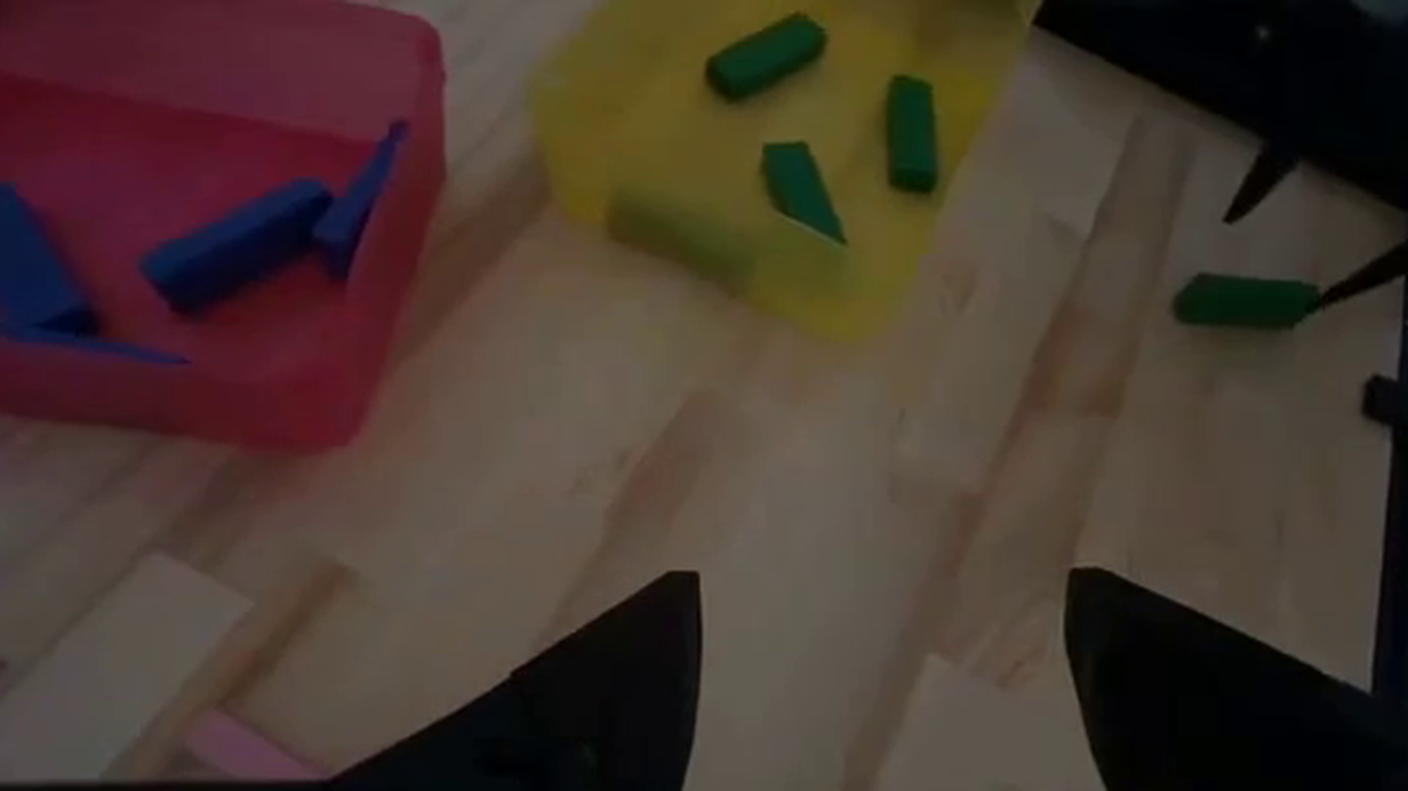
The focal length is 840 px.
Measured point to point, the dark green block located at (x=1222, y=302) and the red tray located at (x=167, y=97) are 53.4 cm apart.
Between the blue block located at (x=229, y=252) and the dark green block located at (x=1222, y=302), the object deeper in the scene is the dark green block.
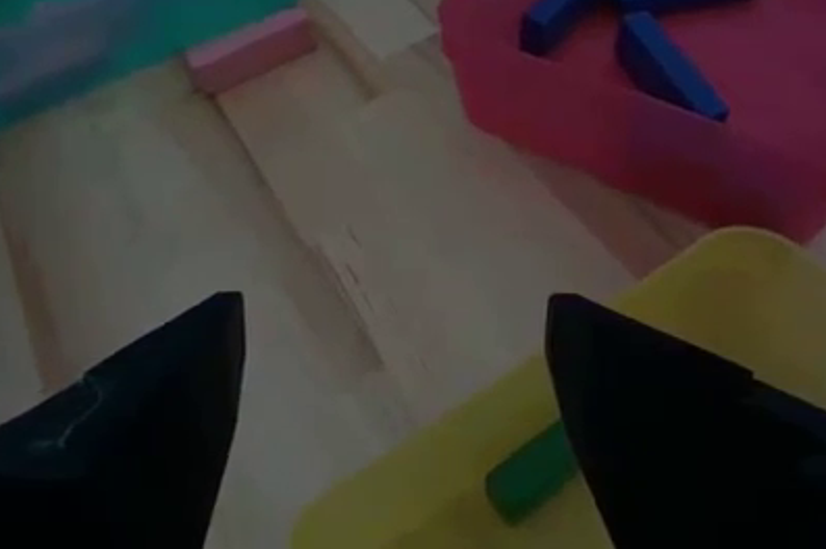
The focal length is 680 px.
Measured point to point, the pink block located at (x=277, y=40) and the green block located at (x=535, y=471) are 27.3 cm apart.
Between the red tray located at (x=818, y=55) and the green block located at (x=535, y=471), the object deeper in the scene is the red tray.
